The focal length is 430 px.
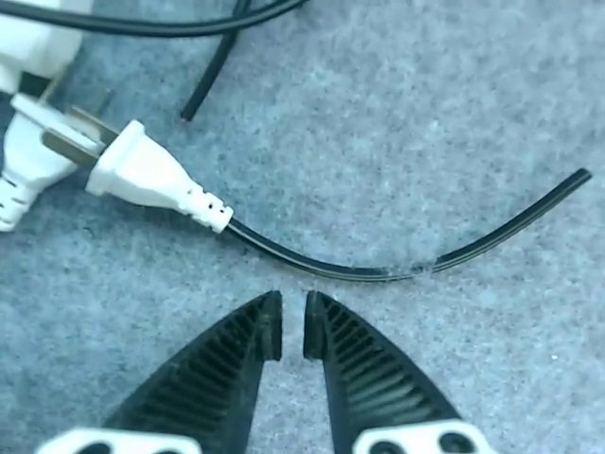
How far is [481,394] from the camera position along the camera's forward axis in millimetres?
152

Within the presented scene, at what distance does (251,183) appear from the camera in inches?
5.29

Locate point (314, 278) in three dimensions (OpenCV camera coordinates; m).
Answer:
(0.000, 0.017, 0.141)

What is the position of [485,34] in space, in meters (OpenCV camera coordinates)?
(0.053, -0.060, 0.132)

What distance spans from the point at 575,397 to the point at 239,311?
12.8 centimetres

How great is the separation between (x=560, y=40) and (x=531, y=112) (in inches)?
0.93

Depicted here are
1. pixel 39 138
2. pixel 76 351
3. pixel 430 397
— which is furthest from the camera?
pixel 76 351

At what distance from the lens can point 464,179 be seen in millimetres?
139

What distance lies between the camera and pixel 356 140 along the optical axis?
0.134m

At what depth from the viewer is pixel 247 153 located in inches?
5.23

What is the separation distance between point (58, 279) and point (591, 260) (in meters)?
0.176

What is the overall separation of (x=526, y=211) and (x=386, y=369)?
0.078 meters

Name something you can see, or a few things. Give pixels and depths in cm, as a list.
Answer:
- loose two-prong plug [143, 170]: 11.4 cm

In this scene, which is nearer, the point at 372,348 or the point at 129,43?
the point at 372,348

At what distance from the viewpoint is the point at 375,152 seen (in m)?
0.136

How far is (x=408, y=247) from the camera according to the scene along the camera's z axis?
14.2 centimetres

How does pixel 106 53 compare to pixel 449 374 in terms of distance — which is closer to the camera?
pixel 106 53

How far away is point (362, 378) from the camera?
0.091 m
